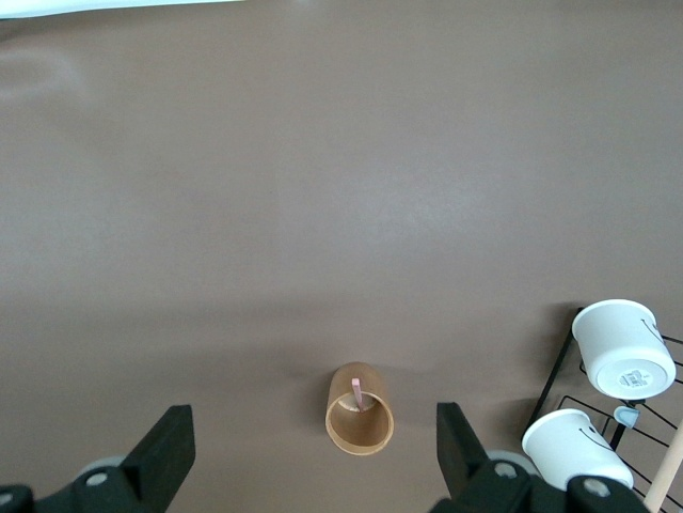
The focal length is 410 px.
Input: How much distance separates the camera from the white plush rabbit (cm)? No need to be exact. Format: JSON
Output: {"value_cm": null}
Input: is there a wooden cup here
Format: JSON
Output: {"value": true}
